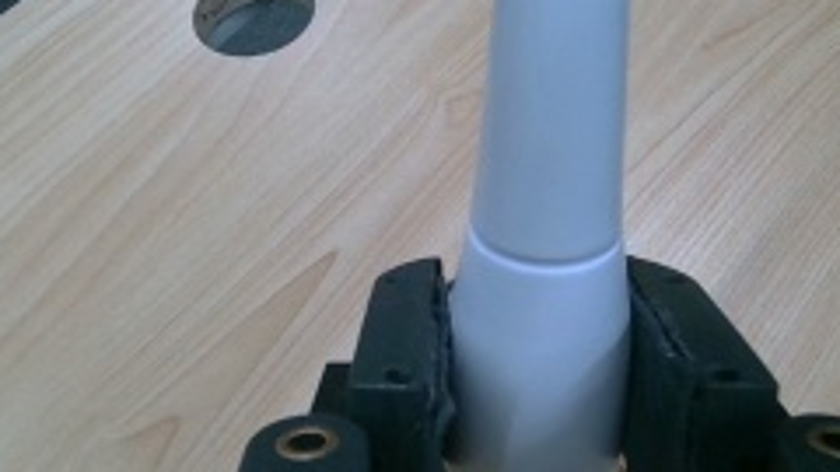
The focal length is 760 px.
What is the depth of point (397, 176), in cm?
26.6
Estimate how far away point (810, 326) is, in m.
0.234
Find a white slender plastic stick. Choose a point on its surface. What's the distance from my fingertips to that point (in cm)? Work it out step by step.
Where the fingertips would meet: at (516, 330), depth ~ 11.4 cm
White slender plastic stick: at (540, 274), depth ~ 8.1 cm
Ahead = object depth - fingertip depth = 8.1 - 11.4 = -3.3 cm
Right of the fingertips ~ 0.0 cm
Down from the fingertips ~ -0.8 cm
Total distance = sqrt(ahead**2 + right**2 + down**2) = sqrt((-3.3)**2 + 0.0**2 + (-0.8)**2) = 3.4 cm
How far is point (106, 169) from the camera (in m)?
0.273
